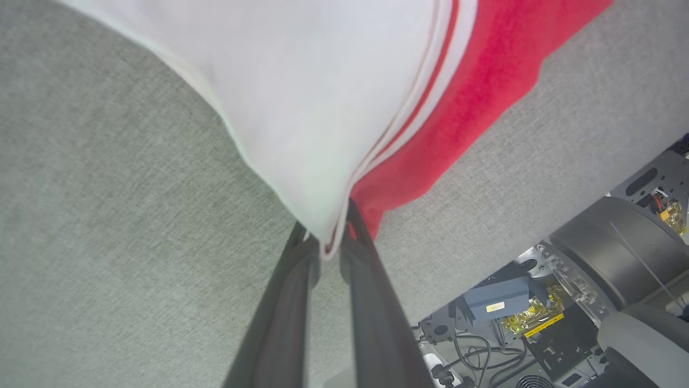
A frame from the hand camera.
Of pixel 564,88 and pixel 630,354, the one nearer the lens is pixel 564,88.
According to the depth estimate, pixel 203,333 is 6.2 inches from the camera.
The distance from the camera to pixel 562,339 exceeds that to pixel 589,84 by 14.9 inches.
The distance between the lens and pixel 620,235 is 12.4 inches.
